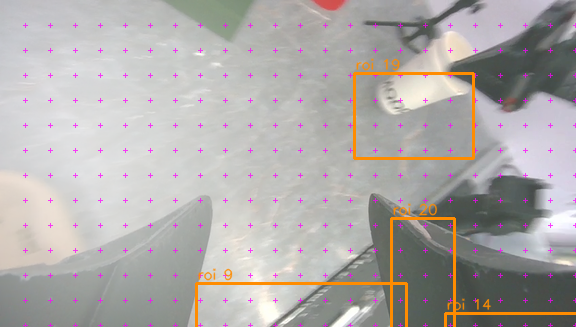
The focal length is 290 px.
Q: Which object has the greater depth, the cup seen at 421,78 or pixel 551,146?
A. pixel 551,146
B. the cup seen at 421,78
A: A
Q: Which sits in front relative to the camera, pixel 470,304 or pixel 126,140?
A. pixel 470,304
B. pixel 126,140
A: A
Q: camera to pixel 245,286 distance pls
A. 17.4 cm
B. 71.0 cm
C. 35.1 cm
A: C
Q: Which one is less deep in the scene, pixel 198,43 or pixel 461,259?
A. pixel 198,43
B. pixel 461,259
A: B
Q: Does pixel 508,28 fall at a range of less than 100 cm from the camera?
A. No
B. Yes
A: B
